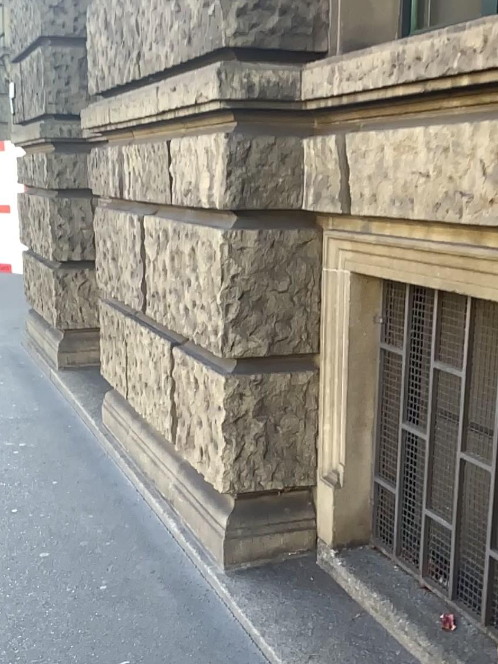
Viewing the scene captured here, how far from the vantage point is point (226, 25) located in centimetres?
322

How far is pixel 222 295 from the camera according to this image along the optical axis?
11.0 feet

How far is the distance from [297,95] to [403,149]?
0.54 m

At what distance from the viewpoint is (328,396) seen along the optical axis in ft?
10.9

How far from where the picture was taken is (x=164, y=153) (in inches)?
150

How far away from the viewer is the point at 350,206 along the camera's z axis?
303cm

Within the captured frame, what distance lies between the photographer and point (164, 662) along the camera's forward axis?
2.87 m

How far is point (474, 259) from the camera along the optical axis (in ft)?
7.79

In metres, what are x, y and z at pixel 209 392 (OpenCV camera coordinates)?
(-0.14, 0.22, 3.41)

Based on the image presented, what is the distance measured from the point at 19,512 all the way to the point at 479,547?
2283 mm

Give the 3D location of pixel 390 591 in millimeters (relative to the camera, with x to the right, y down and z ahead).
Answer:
(466, 854, 3036)

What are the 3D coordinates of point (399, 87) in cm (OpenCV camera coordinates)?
(42, -67, 266)

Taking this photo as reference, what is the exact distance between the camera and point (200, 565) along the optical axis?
3.55 meters

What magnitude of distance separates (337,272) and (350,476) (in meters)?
0.76

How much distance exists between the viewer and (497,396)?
8.43 feet
